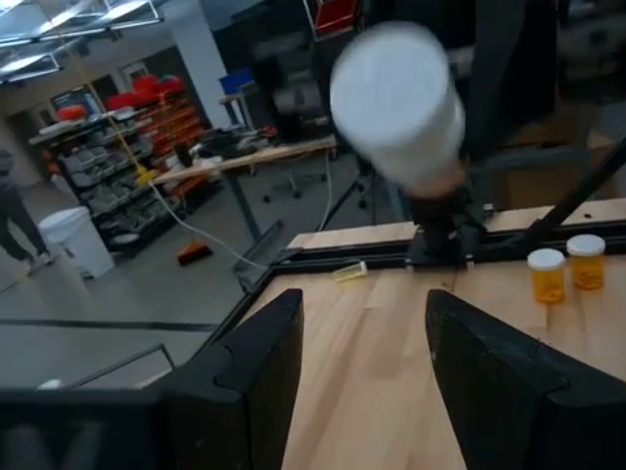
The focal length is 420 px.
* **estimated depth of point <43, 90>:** 524.9 centimetres.
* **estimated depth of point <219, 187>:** 502.9 centimetres.
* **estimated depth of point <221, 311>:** 257.3 centimetres.
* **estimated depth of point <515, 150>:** 219.7 centimetres.
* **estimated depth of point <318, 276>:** 87.2 centimetres.
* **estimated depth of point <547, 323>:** 54.8 centimetres.
